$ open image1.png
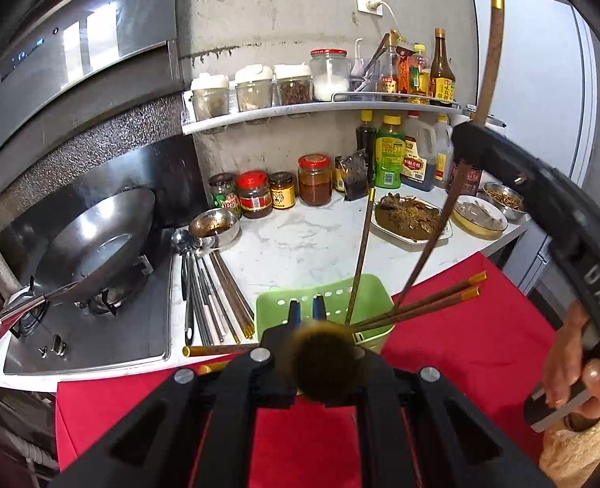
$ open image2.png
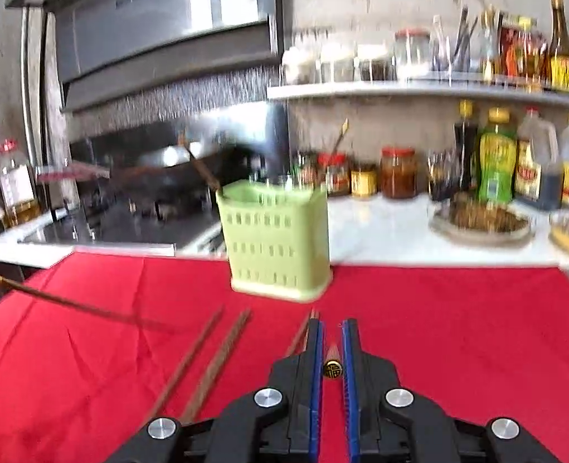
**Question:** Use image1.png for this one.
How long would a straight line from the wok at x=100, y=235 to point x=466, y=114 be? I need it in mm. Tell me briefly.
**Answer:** About 1115 mm.

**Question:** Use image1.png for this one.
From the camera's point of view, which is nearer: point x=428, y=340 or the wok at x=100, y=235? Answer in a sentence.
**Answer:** Point x=428, y=340 is closer to the camera.

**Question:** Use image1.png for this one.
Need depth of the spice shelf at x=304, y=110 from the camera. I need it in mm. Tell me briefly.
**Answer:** About 455 mm from the camera.

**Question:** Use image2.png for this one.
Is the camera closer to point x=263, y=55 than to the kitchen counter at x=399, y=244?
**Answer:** No.

